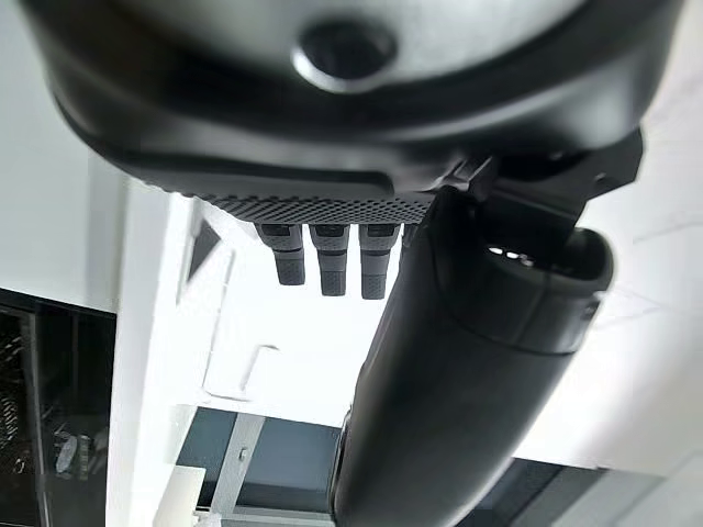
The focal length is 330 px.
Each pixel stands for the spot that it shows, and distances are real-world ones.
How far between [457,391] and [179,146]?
0.072 meters

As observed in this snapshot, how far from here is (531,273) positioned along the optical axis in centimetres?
5.6

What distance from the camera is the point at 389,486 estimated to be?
0.280 ft

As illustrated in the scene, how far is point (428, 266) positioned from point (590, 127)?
34 millimetres

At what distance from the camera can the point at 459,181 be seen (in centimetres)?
6.1

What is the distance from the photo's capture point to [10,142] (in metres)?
0.332

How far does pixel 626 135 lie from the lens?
0.054 meters

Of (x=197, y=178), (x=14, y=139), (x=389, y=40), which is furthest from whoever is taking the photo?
(x=14, y=139)

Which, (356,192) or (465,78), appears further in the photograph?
(356,192)

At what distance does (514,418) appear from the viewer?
7.1 cm

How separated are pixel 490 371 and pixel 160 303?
1.432ft

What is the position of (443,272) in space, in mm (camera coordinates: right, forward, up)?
(15, 63, 1)

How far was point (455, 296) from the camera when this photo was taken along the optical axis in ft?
0.206

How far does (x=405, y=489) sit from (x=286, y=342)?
1072 mm

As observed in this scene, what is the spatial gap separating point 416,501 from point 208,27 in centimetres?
10.7

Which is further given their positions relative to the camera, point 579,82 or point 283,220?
point 283,220

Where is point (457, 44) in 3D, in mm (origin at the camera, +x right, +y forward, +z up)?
(12, 45, 32)

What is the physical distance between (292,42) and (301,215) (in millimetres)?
46

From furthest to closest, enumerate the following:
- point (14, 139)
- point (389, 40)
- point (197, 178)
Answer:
point (14, 139), point (197, 178), point (389, 40)

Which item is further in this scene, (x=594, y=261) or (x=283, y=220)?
(x=283, y=220)

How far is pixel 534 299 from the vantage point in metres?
0.056

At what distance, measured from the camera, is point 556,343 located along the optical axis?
0.198 feet

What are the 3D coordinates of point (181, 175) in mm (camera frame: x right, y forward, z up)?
(-38, 69, 21)
